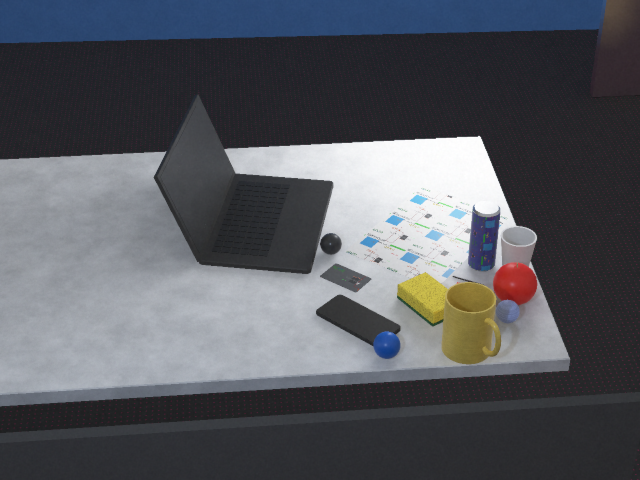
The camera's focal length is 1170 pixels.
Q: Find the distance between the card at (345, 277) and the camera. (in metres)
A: About 2.24 m from the camera.
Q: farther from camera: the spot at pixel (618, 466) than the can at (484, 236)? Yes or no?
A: no
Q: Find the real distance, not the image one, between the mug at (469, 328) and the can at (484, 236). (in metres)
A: That's roughly 0.27 m.
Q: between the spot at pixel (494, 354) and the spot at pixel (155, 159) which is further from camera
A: The spot at pixel (155, 159), by depth.
